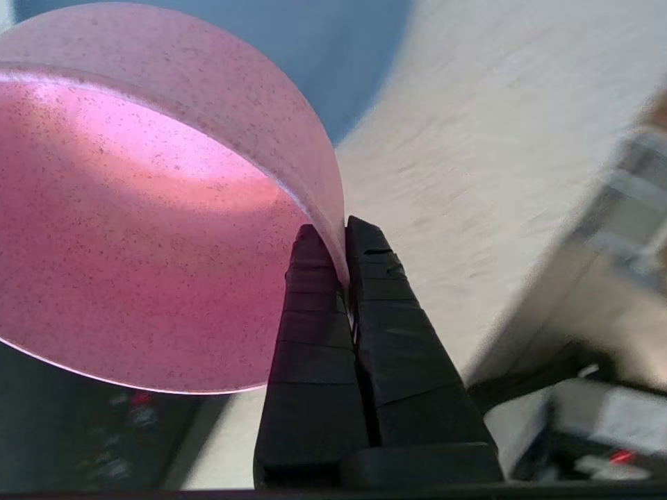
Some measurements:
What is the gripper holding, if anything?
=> The gripper is holding a pink speckled bowl by its edge.
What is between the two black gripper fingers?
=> The pink bowl's rim
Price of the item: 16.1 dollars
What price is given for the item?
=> The price given for the item is 16.1 dollars.
I want to know how far pixel (167, 194) is from the pink bowl at (83, 230). Give it in inches.
=> Approximately 1.3 inches.
Quick check: how far is pixel (87, 303) from pixel (384, 48), in inches?
=> ~6.4 inches
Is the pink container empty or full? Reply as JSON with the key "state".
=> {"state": "empty"}
